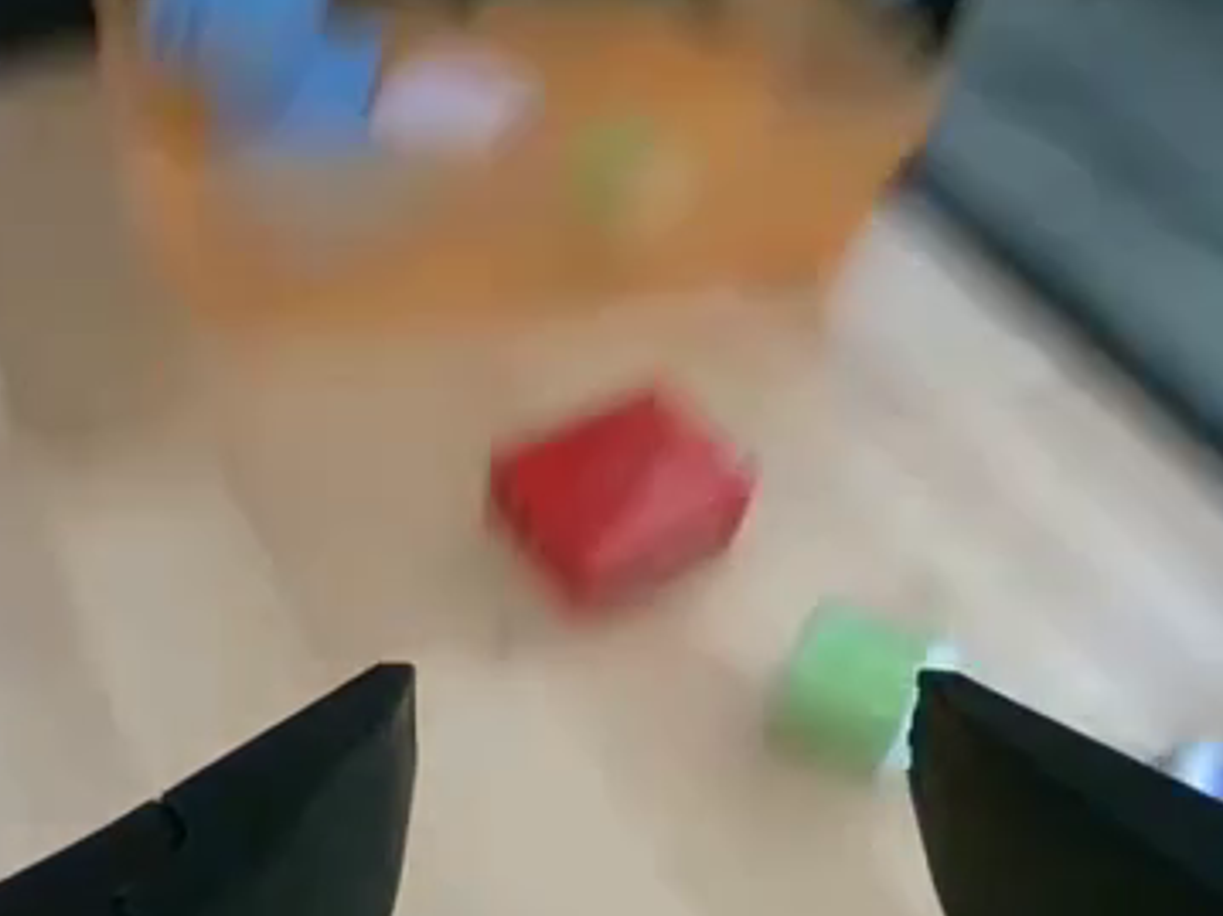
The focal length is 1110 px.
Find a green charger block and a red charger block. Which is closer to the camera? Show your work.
Green charger block: pixel (843, 703), depth: about 25.4 cm
Red charger block: pixel (625, 492), depth: about 28.7 cm
Compare the depths: 25.4 < 28.7
Answer: green charger block
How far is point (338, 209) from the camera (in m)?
0.31
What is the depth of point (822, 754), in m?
0.27
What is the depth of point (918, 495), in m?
0.34
